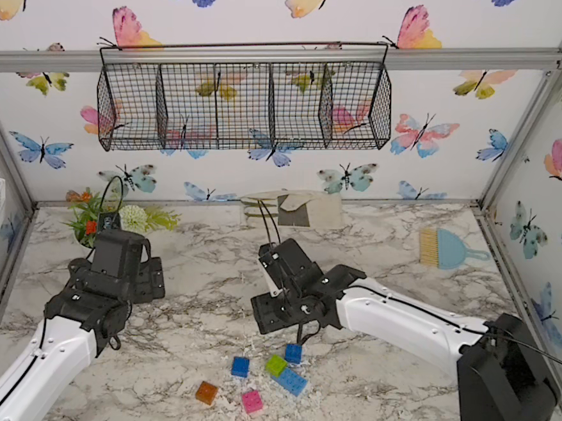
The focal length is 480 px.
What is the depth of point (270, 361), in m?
0.927
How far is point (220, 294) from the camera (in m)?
1.061
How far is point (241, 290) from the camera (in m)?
1.071
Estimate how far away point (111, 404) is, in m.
0.909
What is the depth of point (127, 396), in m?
0.918
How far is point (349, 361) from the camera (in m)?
0.961
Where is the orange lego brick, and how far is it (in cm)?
(207, 392), 90.0 cm
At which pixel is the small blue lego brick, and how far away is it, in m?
(239, 366), 0.933 m
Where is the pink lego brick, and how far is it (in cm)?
(251, 400), 88.9 cm
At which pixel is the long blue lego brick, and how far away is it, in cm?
(290, 380), 92.1 cm
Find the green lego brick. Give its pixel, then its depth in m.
(276, 365), 0.918 m
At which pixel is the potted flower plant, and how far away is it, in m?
(87, 207), 0.983 m
